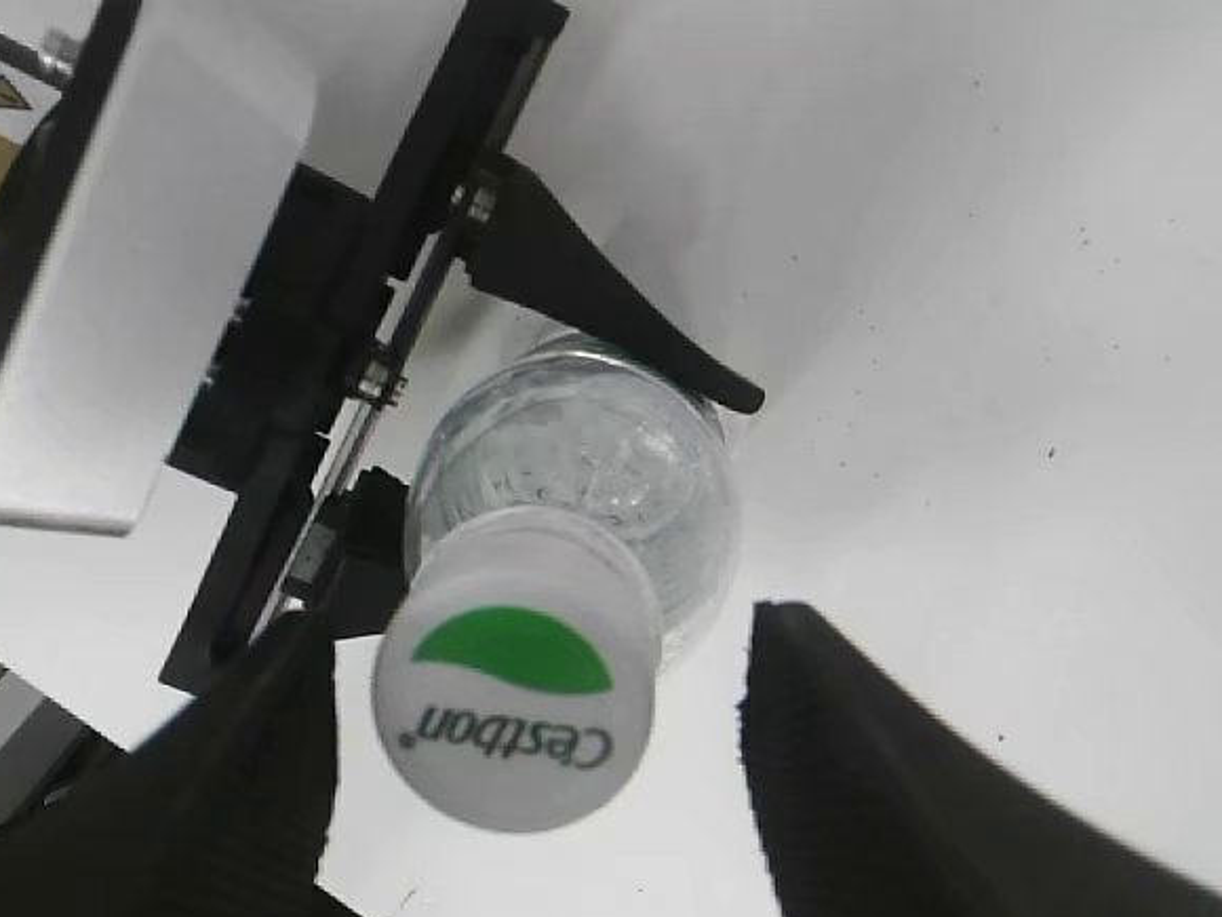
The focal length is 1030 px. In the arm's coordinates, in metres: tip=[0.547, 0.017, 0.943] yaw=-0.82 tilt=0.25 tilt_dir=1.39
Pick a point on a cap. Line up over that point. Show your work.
Cap: pixel (517, 673)
Spot straight below the gripper: (543, 683)
Offset right in the picture ≈ -0.001 m
Offset up in the picture ≈ 0.006 m
Picture right, in the arm's axes = (cos(yaw), sin(yaw)) = (cos(-0.82), sin(-0.82)) = (0.682, -0.731)
Picture up, in the arm's axes = (-sin(yaw), cos(yaw)) = (0.731, 0.682)
Move = offset right * picture right + offset up * picture up = -0.001 * (0.682, -0.731) + 0.006 * (0.731, 0.682) = (0.004, 0.005) m
Goal = tip + move = (0.547, 0.017) + (0.004, 0.005) = (0.551, 0.022) m
Distance to move = sqrt(0.004^2 + 0.005^2) = 0.006 m
Lined up already (within 0.02 m)? 0.006 < 0.02, so yes
